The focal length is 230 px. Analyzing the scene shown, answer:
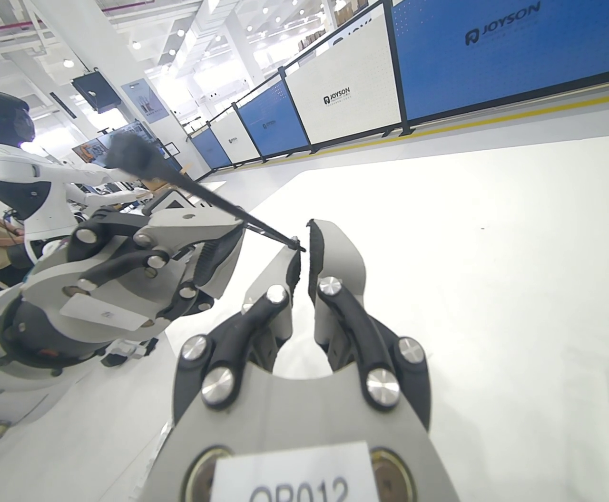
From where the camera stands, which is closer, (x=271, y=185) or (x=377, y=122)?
(x=377, y=122)

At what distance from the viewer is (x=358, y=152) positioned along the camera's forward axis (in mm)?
2388

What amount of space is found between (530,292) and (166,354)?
177.4 cm

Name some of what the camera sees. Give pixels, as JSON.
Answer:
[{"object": "black zip tie", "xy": [209, 197]}]

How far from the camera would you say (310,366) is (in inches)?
8.81

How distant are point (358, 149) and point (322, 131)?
681mm

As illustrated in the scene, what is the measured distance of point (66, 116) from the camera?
13.182 feet

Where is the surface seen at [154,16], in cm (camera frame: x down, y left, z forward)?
(-429.1, 297.8, 405.6)

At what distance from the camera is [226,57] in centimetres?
478.5

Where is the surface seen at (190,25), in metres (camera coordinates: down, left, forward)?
(-4.602, 2.549, 4.547)

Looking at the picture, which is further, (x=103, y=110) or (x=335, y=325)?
(x=103, y=110)

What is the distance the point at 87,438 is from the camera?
1.167 meters

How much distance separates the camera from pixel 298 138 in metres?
3.172

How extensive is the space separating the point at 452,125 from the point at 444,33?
2.188 ft

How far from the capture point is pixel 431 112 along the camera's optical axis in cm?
201.8

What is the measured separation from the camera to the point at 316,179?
2.040ft

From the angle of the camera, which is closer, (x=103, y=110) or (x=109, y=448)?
(x=109, y=448)

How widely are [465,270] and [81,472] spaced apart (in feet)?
6.311
